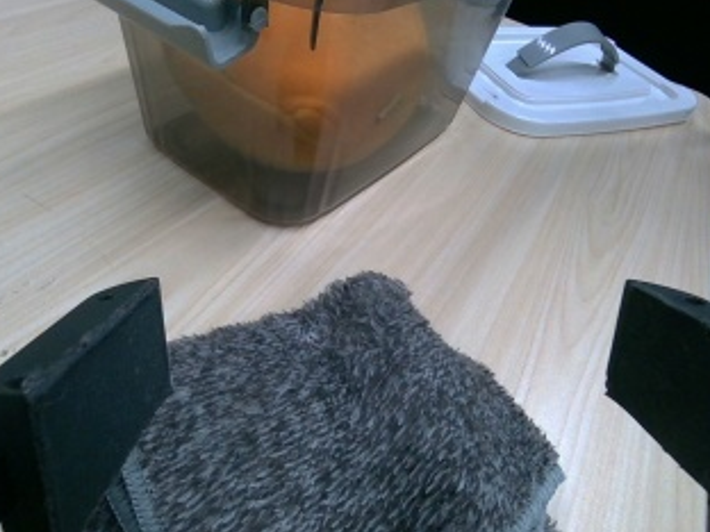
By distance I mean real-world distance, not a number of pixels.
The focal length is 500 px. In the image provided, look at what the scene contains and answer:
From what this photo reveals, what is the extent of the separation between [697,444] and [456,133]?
321 millimetres

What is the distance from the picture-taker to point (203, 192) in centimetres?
27.1

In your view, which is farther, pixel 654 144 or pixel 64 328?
pixel 654 144

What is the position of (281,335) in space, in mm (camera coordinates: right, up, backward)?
(-29, -27, -195)

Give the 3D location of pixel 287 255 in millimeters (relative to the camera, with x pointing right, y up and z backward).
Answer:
(-34, 5, -250)

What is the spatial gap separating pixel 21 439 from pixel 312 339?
0.466ft

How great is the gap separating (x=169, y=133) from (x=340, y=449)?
196 millimetres

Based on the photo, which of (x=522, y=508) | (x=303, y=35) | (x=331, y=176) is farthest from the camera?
(x=331, y=176)

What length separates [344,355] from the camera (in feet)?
0.597

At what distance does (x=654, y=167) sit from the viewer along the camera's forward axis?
389 mm

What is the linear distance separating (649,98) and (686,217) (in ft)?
0.501

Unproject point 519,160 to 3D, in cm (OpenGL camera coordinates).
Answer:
(11.9, 7.6, -35.9)

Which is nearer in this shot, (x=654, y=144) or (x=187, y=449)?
(x=187, y=449)

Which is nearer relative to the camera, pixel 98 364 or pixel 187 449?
pixel 98 364

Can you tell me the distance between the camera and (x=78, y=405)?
0.064m

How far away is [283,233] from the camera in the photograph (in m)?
0.262

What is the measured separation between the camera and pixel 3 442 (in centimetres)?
5.7

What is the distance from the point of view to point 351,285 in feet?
0.692

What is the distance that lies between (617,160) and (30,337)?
401mm

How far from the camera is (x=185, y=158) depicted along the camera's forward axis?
0.891 ft

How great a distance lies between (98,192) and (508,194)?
0.245m

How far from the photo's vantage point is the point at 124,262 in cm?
22.8

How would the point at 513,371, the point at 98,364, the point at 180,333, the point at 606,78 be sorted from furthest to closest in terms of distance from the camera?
the point at 606,78, the point at 513,371, the point at 180,333, the point at 98,364
